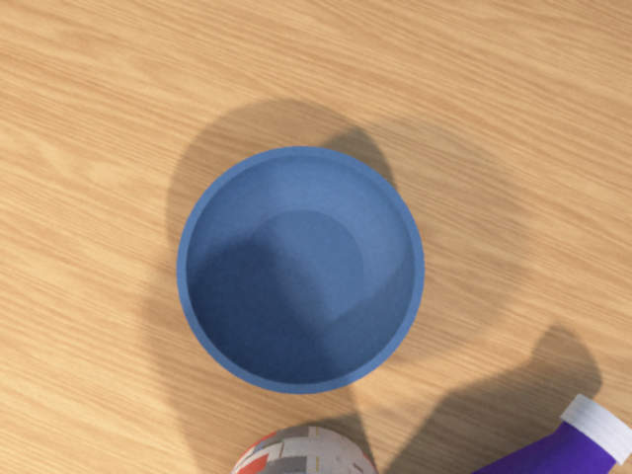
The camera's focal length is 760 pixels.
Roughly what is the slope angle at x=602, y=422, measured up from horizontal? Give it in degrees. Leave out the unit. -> 23
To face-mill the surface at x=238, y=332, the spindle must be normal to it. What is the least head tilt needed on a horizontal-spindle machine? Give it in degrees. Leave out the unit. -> 53
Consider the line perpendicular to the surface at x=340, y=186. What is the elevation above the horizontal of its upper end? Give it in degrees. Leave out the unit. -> 46
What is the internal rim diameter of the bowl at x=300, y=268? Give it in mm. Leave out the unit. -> 98
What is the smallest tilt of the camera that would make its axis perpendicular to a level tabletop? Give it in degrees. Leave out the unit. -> 6
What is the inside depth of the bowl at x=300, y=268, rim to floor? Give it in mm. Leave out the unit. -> 27
